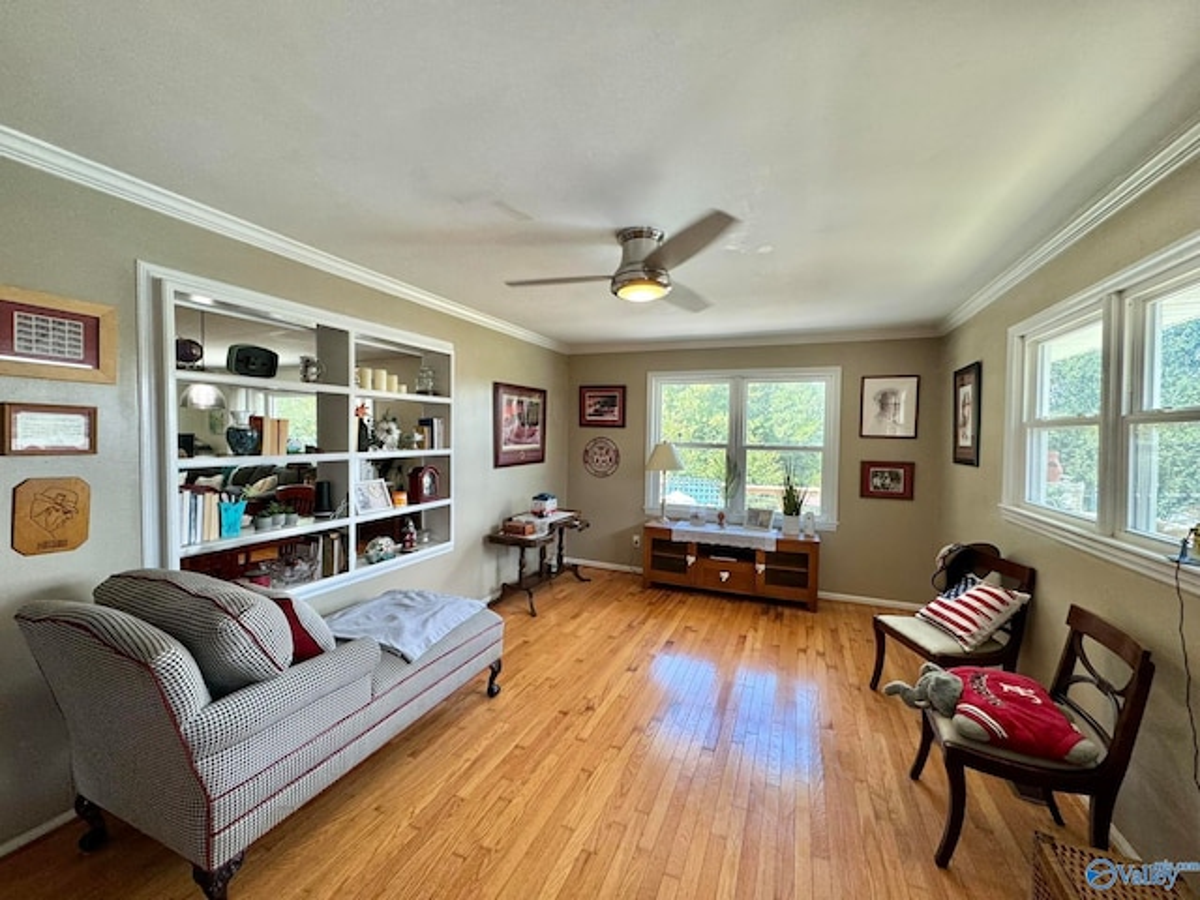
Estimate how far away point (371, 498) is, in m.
3.040
